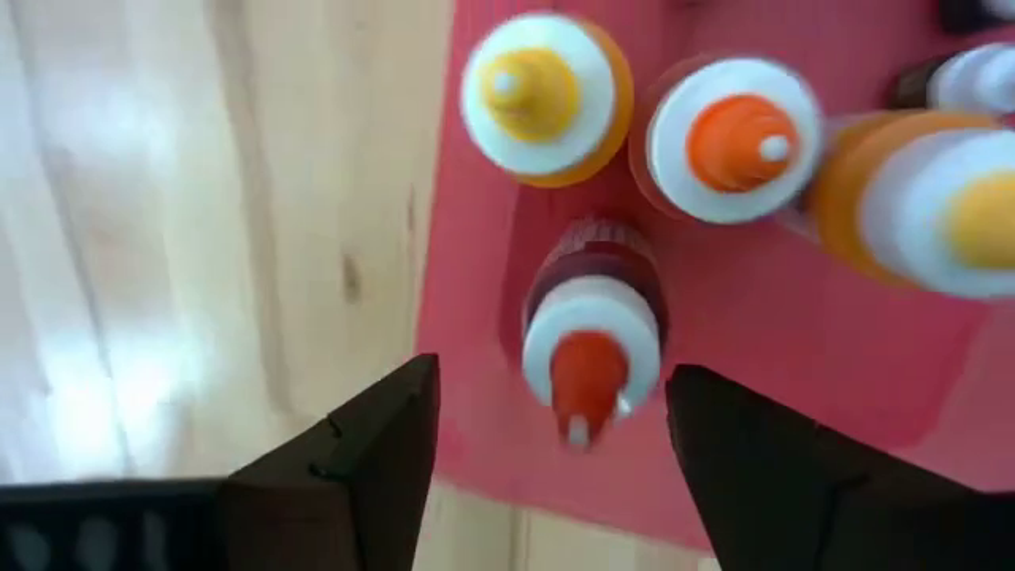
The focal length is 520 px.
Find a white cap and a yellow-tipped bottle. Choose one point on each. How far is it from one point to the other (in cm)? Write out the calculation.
White cap: pixel (949, 159), depth ≈ 8.3 cm
Yellow-tipped bottle: pixel (547, 88), depth ≈ 8.7 cm
Offset across the image ≈ 6.7 cm
Depth offset = 8.7 - 8.3 = 0.4 cm
Straight-line distance = √(offset across the image² + depth offset²) = √(6.7² + 0.4²) = 6.7 cm
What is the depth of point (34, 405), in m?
0.295
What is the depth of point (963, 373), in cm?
18.8
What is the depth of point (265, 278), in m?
0.247
